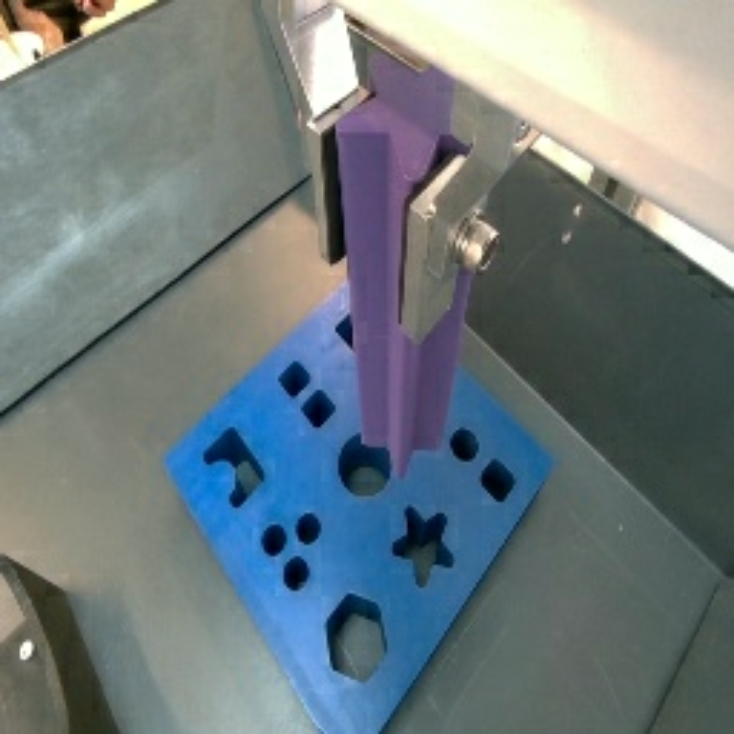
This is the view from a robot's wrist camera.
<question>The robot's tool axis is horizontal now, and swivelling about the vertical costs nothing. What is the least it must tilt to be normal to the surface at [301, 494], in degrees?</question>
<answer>89</answer>
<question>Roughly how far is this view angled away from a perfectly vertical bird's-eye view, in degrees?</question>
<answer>34</answer>
